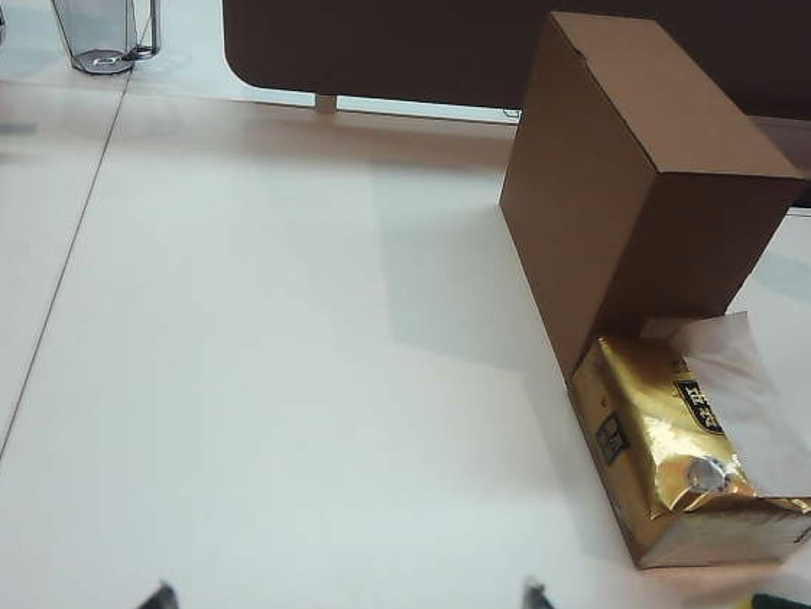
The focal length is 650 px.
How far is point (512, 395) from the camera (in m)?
0.462
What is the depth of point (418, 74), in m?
0.685
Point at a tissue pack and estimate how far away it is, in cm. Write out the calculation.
Position in the image: (687, 505)
Endpoints: (619, 523), (721, 421)
Size in pixels = √((721 − 619)² + (523 − 421)²) = 144 px
Actual size ≈ 8.3 cm
Distance = focal length × actual size ÷ size in pixels = 650 × 8.3 ÷ 144 = 37.5 cm
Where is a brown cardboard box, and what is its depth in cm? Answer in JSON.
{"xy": [646, 198], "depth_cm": 36.7}
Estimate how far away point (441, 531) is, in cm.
37.7
